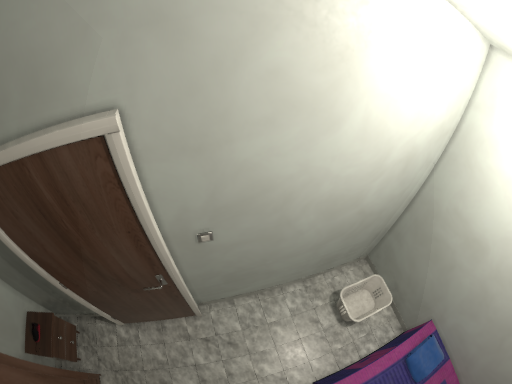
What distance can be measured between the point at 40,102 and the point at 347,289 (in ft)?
8.521

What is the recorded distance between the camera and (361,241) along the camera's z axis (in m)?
2.050

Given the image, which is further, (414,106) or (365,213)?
(365,213)

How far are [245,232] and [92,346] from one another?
2105mm

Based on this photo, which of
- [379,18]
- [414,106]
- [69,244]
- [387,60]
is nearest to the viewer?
[379,18]

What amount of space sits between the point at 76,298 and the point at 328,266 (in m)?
2.357

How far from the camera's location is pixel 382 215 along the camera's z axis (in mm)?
1770

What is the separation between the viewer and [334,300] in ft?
7.094

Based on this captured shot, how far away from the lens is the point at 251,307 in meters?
2.079

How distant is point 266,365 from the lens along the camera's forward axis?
1667 mm

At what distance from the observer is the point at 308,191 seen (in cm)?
118.5

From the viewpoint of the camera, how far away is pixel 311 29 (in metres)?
0.584

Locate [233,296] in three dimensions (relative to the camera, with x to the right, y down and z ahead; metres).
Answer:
(-0.222, 1.032, 2.073)

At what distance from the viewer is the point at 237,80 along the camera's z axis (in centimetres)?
66.0

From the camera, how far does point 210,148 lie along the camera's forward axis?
82.0 centimetres

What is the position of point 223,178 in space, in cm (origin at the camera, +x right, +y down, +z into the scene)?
(-13.7, -5.7, 94.6)

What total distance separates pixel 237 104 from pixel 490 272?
204.3 cm

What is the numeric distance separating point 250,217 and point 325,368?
5.766 feet

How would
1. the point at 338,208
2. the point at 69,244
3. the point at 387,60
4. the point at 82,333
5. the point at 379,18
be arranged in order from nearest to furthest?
the point at 379,18, the point at 387,60, the point at 69,244, the point at 338,208, the point at 82,333

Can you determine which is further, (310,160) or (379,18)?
(310,160)

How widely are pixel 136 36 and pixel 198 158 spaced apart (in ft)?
1.618

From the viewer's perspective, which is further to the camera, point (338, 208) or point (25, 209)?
point (338, 208)

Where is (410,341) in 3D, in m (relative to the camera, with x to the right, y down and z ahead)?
(1.368, 1.324, 1.370)
